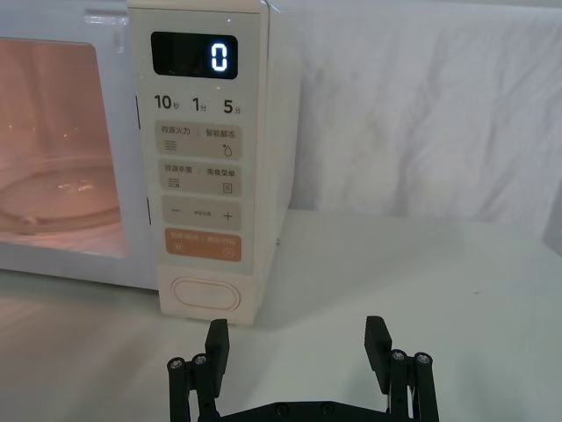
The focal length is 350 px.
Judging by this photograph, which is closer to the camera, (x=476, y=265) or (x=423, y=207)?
(x=476, y=265)

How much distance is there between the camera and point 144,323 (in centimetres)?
30.0

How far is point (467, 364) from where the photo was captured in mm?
284

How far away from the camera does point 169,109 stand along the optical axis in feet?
0.723

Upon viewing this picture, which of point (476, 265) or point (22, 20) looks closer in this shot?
point (22, 20)

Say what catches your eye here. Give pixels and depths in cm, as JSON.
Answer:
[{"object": "button", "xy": [204, 293], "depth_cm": 27.9}, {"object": "orange key", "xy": [204, 243], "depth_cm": 25.9}]

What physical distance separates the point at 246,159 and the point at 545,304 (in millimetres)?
357

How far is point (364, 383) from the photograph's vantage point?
262 millimetres

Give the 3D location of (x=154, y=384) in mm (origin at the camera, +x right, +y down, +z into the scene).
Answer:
(-92, 124, 249)

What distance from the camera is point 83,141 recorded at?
22.20 inches

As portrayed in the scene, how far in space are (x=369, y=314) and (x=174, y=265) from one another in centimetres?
18.8

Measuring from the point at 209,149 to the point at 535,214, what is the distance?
1.990ft

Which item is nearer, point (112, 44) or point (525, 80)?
point (112, 44)

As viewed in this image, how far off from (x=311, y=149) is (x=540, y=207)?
0.404m

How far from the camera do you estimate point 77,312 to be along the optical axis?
0.307 m

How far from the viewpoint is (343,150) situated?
1.879ft

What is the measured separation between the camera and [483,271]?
0.412m

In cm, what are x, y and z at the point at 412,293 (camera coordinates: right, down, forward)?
(14.0, 8.5, 36.7)
